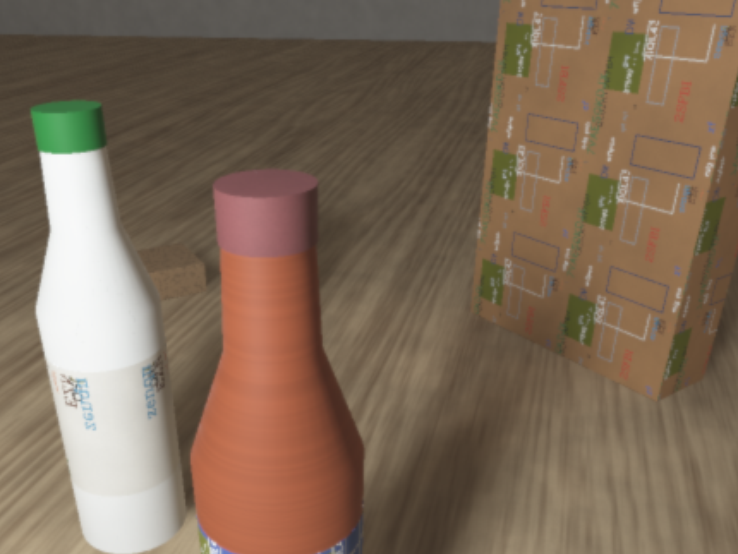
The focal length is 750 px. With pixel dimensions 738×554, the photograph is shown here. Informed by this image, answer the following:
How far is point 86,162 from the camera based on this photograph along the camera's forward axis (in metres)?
0.33

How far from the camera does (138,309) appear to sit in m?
0.35

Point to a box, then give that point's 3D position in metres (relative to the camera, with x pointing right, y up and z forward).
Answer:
(630, 146), at (0.172, 0.084, 0.531)

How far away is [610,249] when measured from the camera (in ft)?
1.83

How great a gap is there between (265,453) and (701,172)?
0.38 m

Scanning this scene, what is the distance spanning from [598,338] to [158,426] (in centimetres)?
35.0

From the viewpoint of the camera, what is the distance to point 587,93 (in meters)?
0.55

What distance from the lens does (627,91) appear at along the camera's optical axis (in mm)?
526

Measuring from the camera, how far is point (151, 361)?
0.36 m

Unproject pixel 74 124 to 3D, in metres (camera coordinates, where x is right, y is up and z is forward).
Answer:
(-0.125, 0.064, 0.319)

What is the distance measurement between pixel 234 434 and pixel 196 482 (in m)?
0.03

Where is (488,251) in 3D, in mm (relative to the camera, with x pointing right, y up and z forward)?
(99, 20, 656)

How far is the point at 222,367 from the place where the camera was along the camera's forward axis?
23.3 centimetres

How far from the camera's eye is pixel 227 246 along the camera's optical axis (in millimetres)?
214

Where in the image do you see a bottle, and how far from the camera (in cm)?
(278, 489), 22.5 cm
